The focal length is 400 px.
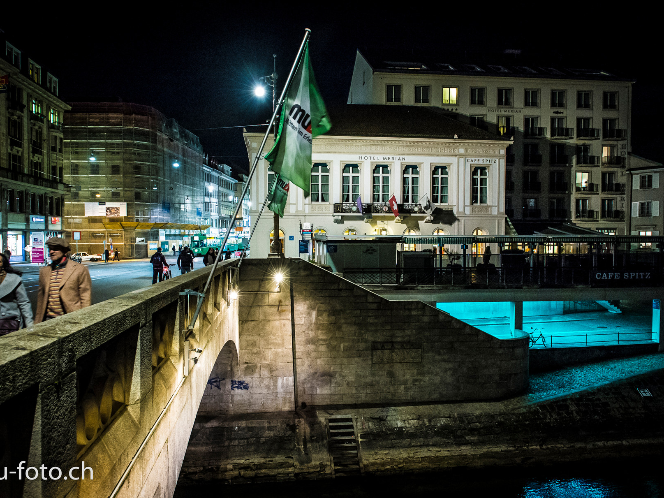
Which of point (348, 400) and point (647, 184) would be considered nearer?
point (348, 400)

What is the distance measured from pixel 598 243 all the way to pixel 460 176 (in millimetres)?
10566

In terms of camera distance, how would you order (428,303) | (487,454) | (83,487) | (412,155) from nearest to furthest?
(83,487)
(487,454)
(428,303)
(412,155)

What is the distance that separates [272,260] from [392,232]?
17249 mm

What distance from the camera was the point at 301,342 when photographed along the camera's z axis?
587 inches

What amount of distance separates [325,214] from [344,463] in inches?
750

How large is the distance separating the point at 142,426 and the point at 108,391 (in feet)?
2.10

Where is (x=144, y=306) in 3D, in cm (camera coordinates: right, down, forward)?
(-178, 54, 375)

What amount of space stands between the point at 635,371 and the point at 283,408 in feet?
50.7

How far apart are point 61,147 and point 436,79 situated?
42085 millimetres

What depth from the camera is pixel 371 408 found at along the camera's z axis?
47.9ft

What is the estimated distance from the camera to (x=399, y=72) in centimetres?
3786

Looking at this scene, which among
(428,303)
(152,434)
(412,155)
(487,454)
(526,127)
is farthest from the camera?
(526,127)

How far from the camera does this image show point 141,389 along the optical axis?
12.1 feet

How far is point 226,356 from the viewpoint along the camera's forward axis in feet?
46.7

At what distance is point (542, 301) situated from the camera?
2314cm

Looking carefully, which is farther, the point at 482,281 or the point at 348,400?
the point at 482,281

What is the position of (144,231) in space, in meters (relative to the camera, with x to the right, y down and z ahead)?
(-23.57, -2.18, 49.56)

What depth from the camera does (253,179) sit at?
29.7 meters

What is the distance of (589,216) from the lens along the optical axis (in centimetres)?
4124

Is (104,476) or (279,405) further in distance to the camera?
(279,405)

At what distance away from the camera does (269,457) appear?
13.1 m

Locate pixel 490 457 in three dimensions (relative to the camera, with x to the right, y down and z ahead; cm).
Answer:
(540, 713, 1371)
